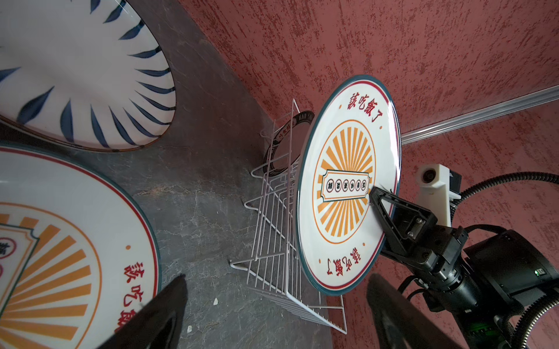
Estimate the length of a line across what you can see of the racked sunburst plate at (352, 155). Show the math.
True span ≈ 18.9 cm
Opposite edges: (335, 294), (360, 75)
Span in pixels = sqrt((360 - 335)^2 + (294 - 75)^2) = 220 px
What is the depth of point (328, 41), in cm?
47.8
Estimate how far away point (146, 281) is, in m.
0.185
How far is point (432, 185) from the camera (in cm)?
27.7
